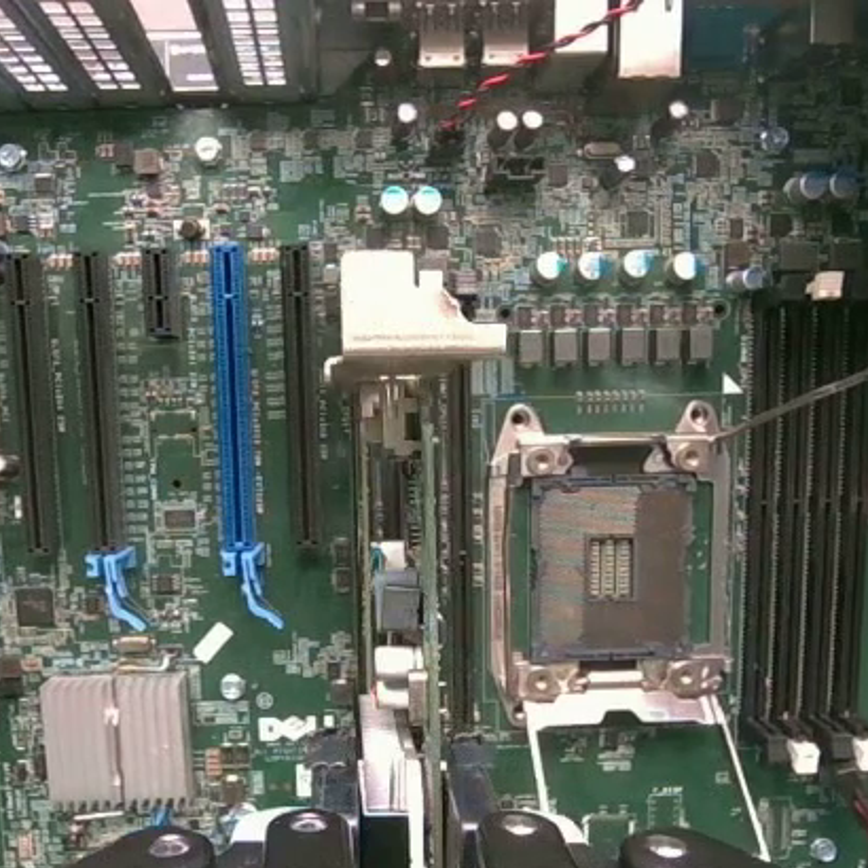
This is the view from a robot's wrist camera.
range to the motherboard: 26 centimeters.
object width the CPU socket: 8 centimeters.
